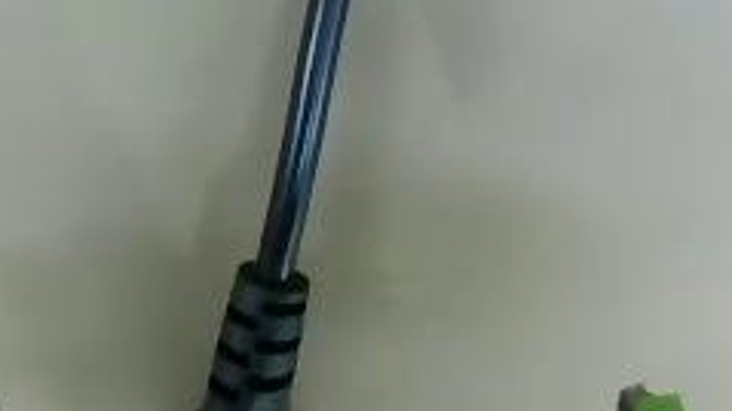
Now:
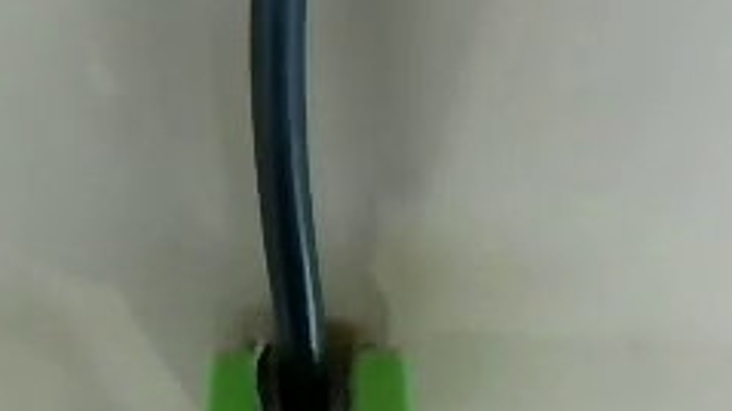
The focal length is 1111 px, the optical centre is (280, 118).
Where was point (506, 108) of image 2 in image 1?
[510, 68]
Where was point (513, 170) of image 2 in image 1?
[511, 119]
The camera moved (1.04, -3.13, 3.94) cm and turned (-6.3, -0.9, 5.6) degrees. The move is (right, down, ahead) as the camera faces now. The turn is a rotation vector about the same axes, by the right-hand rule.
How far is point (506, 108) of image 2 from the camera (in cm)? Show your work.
Match in image 1: (510, 68)
Lens distortion: small
Corrected for the turn = (510, 68) rotated by (6.3, 0.9, -5.6) degrees = (519, -79)
Shift in y = -79 - 108 = -187 px
Pixels from centre = -79 - 118 = -197 px
Depth = (focal length * move down - pixels from centre * move ahead) / shift = (1111 * (-3.13) - (-197) * 3.94) / (-187) = (-3477.43 - (-776.18)) / (-187) = -2701.25 / (-187) = 14.4 cm
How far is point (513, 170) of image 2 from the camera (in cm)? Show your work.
Match in image 1: (511, 119)
Lens distortion: small
Corrected for the turn = (511, 119) rotated by (6.3, 0.9, -5.6) degrees = (524, -27)
Shift in y = -27 - 170 = -197 px
Pixels from centre = -27 - 118 = -145 px
Depth = (focal length * move down - pixels from centre * move ahead) / shift = (1111 * (-3.13) - (-145) * 3.94) / (-197) = (-3477.43 - (-571.3)) / (-197) = -2906.13 / (-197) = 14.8 cm
